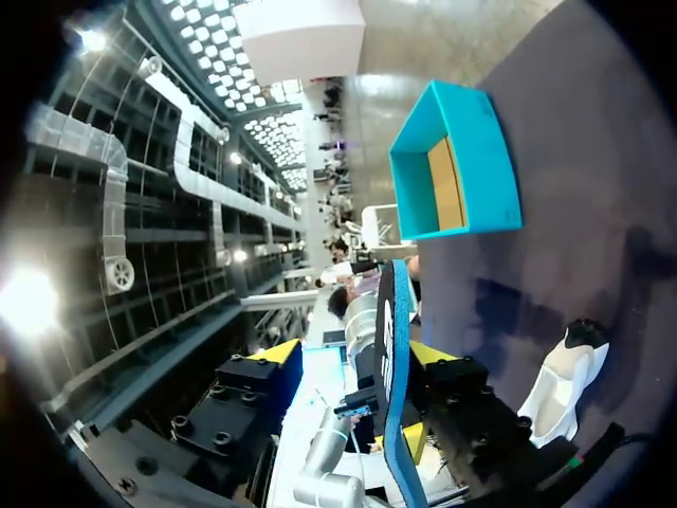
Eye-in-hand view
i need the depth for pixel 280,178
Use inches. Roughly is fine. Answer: 311 inches
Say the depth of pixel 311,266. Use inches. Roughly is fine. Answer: 316 inches
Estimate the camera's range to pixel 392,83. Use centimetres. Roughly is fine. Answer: 254 centimetres
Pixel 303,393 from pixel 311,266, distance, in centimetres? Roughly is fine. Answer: 616 centimetres
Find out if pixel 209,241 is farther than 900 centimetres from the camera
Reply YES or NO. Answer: NO
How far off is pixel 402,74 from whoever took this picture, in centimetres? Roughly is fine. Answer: 214 centimetres
